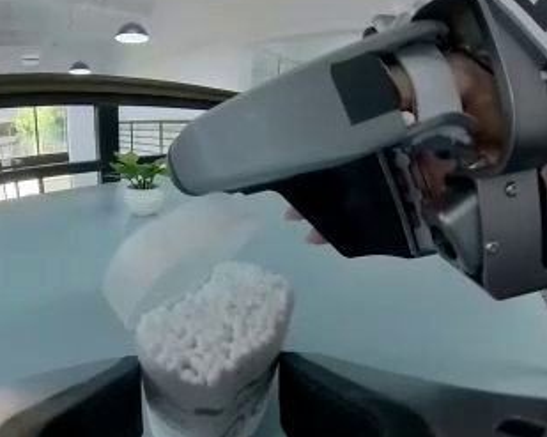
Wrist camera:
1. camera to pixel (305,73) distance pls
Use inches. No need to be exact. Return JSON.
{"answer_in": 3}
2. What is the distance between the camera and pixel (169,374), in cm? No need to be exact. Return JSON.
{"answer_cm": 7}
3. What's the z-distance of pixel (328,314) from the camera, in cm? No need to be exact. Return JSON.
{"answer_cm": 22}
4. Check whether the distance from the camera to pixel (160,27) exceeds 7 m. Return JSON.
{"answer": false}
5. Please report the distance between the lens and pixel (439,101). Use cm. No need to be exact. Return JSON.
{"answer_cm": 8}
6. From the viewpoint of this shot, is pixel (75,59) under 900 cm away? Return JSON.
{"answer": true}
